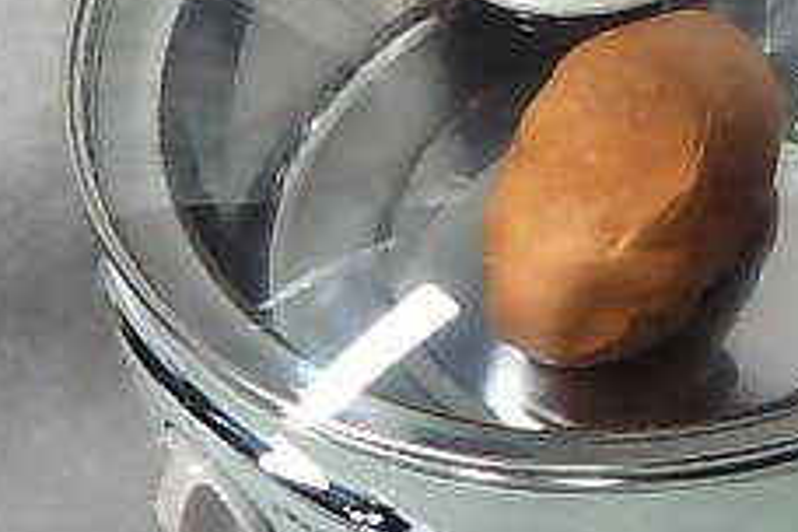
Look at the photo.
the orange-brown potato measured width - 2.4 in
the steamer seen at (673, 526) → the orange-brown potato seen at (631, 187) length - 3.7 in
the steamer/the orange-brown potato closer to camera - the steamer
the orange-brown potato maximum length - 3.5 in
